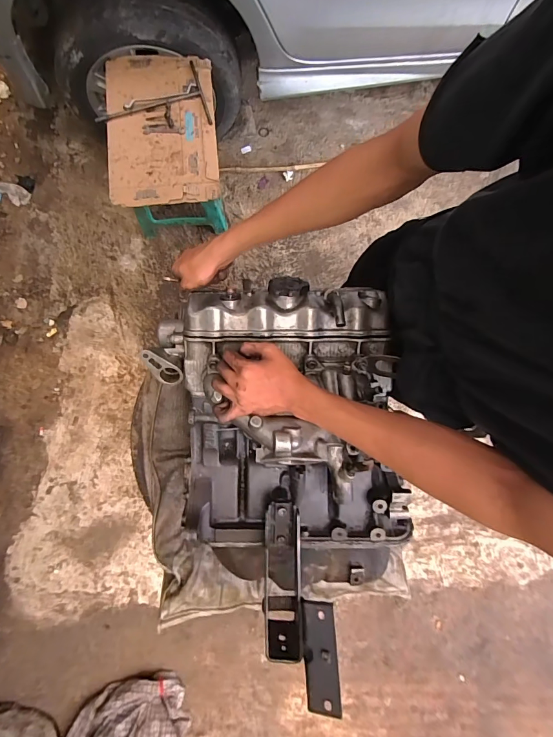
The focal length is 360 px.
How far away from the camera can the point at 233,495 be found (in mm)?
623

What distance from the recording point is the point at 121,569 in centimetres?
129.0

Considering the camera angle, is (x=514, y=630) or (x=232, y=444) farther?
(x=514, y=630)

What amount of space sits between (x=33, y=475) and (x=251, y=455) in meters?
1.021

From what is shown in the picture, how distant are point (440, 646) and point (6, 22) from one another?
2134 mm

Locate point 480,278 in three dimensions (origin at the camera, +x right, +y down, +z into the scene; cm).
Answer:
(17.3, -8.2, 31.9)

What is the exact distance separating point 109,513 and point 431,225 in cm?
130.1

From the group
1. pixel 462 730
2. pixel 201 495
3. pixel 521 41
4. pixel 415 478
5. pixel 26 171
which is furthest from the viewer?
pixel 462 730

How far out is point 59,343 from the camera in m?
1.252

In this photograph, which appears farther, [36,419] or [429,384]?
[36,419]

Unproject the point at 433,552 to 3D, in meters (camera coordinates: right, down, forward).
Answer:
(0.502, 0.576, 1.371)

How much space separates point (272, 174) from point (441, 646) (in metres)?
1.671

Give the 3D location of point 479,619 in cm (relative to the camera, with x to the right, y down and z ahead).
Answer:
(62.4, 75.8, 136.6)

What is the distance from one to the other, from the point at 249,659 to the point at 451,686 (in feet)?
2.037

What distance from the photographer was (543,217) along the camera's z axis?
0.241 metres

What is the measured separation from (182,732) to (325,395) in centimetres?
133.2

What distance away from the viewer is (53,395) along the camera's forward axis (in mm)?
1254

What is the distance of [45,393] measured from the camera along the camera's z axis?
125.0cm

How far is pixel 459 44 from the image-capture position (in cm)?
92.0

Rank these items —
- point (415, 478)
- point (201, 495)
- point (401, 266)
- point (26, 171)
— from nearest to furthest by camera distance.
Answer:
point (415, 478), point (401, 266), point (201, 495), point (26, 171)

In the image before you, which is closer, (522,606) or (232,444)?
(232,444)

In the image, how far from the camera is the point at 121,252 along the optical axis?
128.3 centimetres

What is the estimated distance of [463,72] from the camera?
0.886ft
